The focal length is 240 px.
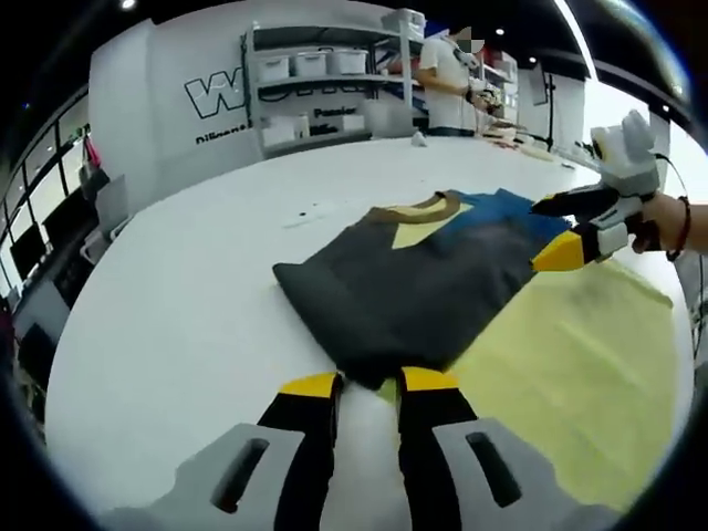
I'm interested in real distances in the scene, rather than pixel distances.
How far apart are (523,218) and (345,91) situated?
2789mm

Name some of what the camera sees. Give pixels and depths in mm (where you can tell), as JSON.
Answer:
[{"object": "white table", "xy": [177, 310], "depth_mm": 171}, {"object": "person", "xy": [448, 83], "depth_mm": 971}, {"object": "pale yellow template", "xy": [575, 376]}]

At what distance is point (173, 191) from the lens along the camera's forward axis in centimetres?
65.5

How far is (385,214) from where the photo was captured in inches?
10.63

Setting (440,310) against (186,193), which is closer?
(440,310)

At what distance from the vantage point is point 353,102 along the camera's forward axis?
2.313 meters

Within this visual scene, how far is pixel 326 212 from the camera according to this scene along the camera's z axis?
30.5 cm

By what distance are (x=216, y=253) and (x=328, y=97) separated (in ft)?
8.740

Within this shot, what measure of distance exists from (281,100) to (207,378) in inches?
102.80

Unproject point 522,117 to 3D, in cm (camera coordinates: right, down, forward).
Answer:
(311.7, -280.9, 297.7)

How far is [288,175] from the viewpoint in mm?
506

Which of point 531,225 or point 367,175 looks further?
point 367,175

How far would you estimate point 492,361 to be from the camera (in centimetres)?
11.9

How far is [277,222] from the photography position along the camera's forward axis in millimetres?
294

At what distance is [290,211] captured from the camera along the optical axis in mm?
322

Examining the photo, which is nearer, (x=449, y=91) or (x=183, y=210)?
(x=183, y=210)

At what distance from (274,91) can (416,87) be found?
1667 millimetres

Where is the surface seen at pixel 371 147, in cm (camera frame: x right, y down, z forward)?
(4.2, -41.0, 74.6)
